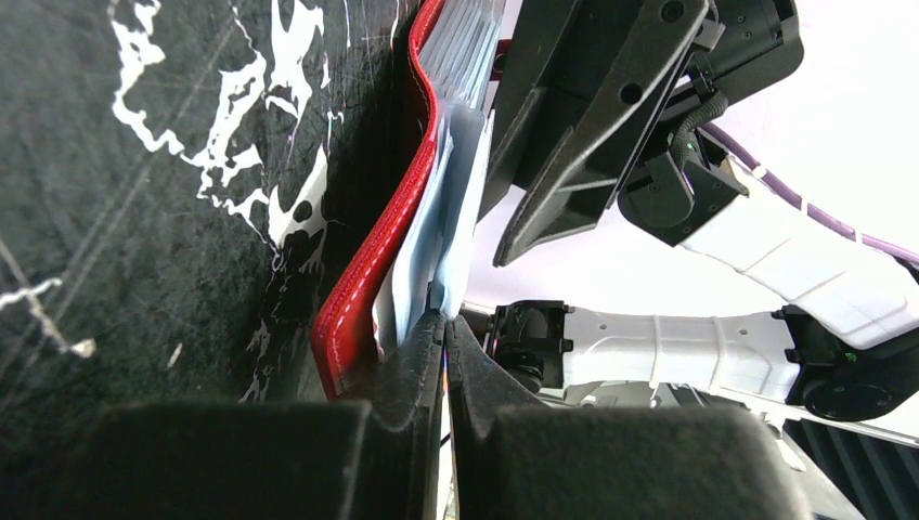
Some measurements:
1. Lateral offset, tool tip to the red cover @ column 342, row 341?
left: 1.9 cm
